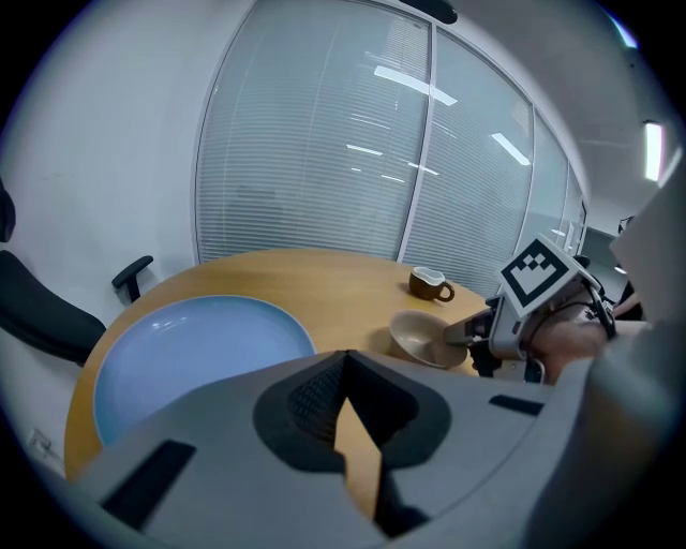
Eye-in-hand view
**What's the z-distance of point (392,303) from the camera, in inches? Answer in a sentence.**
Point (392,303) is at a depth of 14.1 in.

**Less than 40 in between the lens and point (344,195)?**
Yes.

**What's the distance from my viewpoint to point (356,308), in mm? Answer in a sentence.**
Point (356,308) is at a depth of 318 mm.

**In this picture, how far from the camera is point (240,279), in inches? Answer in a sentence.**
From the viewpoint of this photo, point (240,279) is 13.5 in away.

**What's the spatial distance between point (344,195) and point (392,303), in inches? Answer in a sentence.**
As the crow flies, point (344,195) to point (392,303) is 20.9 in.

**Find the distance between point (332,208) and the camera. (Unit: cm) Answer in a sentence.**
The distance between the lens and point (332,208) is 68.5 cm.

